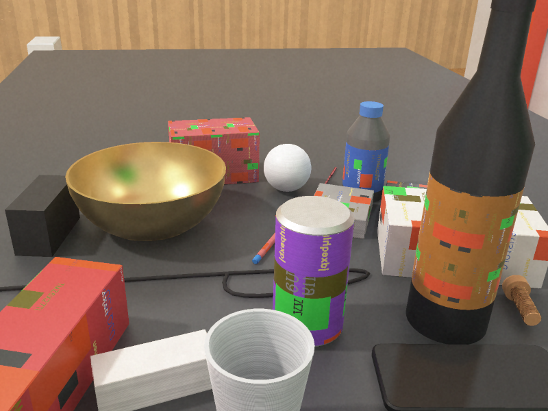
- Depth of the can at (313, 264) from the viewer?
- ~44.3 centimetres
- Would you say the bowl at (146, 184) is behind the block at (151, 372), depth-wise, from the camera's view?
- Yes
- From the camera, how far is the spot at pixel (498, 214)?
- ~43.5 centimetres
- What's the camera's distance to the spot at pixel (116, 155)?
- ~71.0 centimetres
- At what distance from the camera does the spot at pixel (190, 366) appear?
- ~42.0 centimetres
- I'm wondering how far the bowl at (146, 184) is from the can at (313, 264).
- ~35.5 centimetres
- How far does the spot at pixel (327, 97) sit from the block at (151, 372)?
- ~90.7 centimetres
